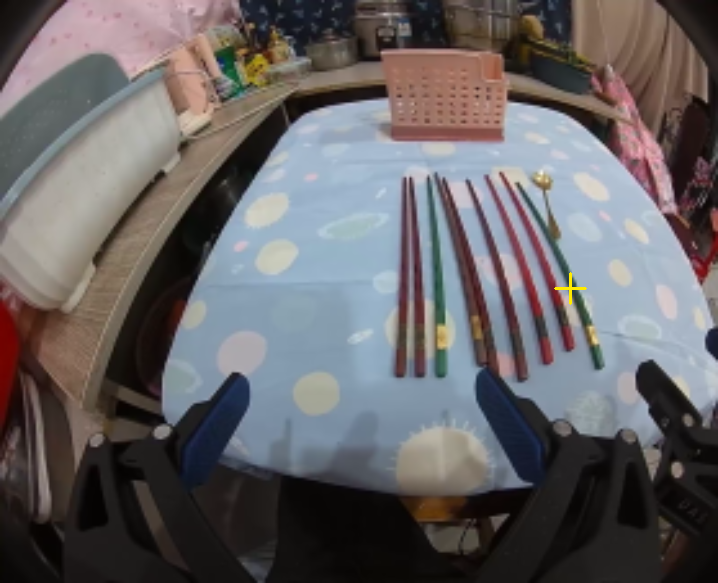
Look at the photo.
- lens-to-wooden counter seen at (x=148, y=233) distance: 251 millimetres
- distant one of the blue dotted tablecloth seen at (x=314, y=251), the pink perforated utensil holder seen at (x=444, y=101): The pink perforated utensil holder
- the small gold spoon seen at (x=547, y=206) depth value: 262 millimetres
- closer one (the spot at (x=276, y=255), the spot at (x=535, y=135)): The spot at (x=276, y=255)
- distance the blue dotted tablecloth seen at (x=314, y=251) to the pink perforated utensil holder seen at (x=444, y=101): 291 millimetres
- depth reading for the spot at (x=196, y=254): 586 millimetres
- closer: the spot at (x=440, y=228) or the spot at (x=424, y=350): The spot at (x=424, y=350)
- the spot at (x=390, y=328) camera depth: 215 millimetres
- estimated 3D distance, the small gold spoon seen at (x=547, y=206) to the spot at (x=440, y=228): 147 millimetres
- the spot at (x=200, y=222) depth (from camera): 566 millimetres
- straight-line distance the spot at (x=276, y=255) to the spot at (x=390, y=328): 146 millimetres
